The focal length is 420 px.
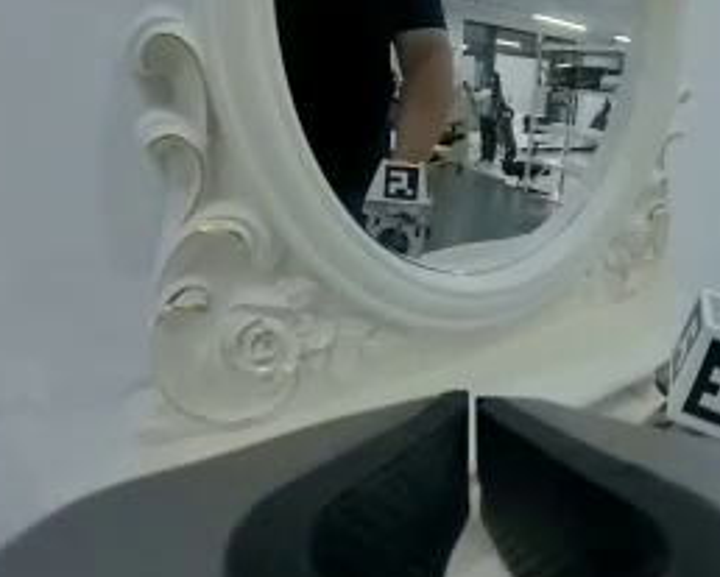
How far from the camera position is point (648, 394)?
492mm

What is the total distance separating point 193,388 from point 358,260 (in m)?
0.17

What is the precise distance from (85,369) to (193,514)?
35.4 centimetres

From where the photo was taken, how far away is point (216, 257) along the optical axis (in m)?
0.31

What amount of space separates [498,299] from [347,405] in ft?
0.61

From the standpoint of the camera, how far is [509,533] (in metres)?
0.10

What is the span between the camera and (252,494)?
0.07 m

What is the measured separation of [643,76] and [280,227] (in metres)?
0.48

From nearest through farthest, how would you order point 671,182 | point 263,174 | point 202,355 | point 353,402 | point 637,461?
point 637,461 → point 263,174 → point 202,355 → point 353,402 → point 671,182

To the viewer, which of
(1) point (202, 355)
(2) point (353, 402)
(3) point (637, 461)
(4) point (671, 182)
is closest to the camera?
(3) point (637, 461)

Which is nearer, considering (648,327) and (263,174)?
(263,174)

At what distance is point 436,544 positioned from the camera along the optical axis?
0.10m

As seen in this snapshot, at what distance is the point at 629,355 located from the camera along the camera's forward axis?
454 mm

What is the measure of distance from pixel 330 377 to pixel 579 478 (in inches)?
13.57

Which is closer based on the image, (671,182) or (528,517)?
(528,517)

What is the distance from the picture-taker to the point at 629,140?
1.444ft

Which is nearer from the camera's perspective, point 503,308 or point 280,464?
point 280,464

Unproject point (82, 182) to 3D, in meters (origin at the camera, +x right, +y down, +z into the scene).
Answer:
(-0.208, -0.068, 0.291)

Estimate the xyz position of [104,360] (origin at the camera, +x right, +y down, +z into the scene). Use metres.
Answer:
(-0.217, 0.067, 0.356)

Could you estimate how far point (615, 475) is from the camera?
0.07 meters

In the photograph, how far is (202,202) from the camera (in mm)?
292

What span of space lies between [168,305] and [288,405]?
14.7 cm

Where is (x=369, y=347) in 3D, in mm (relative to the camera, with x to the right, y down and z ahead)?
(9, 56, 408)
